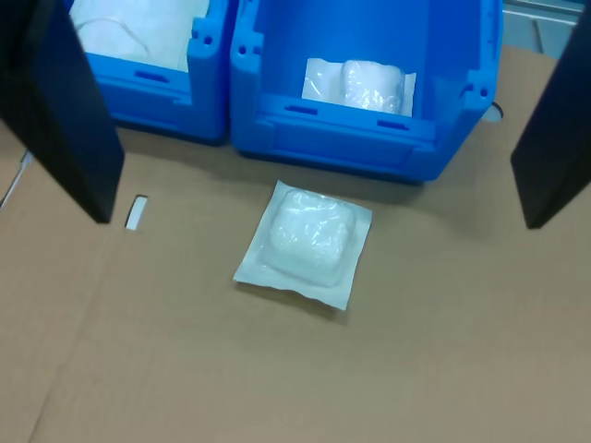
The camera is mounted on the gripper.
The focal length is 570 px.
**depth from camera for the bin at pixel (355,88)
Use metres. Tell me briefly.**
The distance from the camera to the bin at pixel (355,88) is 0.408m.

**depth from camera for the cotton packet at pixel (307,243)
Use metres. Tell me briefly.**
The distance from the camera to the cotton packet at pixel (307,243) is 0.349m.

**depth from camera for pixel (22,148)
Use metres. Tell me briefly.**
The distance from the camera to pixel (22,148) is 0.396m.

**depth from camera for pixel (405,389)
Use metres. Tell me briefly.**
The distance from the camera to pixel (405,389) is 0.337m.

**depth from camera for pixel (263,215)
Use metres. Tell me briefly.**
The distance from the camera to pixel (263,215) is 0.384m.

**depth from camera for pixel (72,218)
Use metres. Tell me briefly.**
The distance from the camera to pixel (72,218) is 0.370m.

